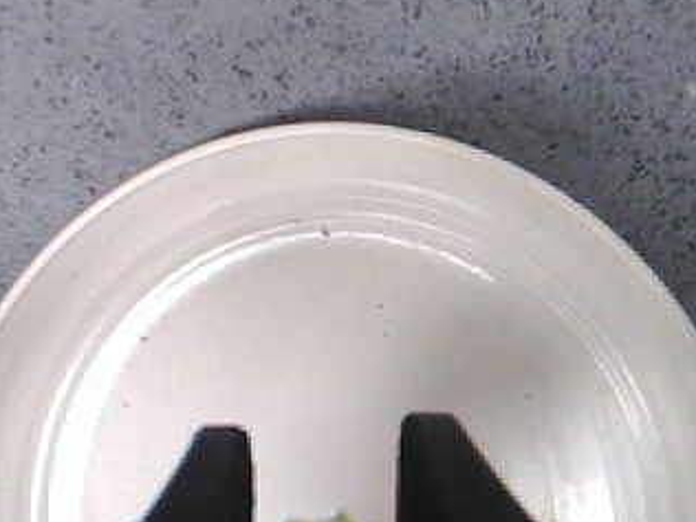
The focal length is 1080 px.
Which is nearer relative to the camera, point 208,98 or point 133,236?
point 133,236

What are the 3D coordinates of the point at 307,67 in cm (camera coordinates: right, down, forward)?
(-1.1, -5.4, 30.0)

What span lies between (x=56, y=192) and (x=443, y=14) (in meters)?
0.120

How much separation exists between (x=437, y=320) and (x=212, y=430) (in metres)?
0.174

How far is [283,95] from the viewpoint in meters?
0.300

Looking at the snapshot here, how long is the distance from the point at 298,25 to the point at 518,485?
5.40 inches

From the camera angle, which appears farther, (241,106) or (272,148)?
(241,106)

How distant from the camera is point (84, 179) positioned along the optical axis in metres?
0.307

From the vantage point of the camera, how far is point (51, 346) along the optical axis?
285 millimetres

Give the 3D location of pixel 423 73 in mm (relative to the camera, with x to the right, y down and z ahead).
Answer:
(21, -51, 296)

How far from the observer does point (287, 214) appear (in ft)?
0.929

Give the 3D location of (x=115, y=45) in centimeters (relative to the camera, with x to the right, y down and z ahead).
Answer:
(-6.7, -6.2, 30.9)

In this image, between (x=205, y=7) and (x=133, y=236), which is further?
(x=205, y=7)

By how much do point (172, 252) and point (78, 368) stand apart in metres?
0.040

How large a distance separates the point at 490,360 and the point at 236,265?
0.071 m

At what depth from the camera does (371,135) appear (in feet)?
0.880

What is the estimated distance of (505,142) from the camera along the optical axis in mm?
291

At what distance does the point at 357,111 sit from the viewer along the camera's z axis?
0.297 m

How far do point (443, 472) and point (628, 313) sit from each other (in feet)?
0.564

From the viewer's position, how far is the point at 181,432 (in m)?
0.291

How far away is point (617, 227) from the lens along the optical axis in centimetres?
28.6
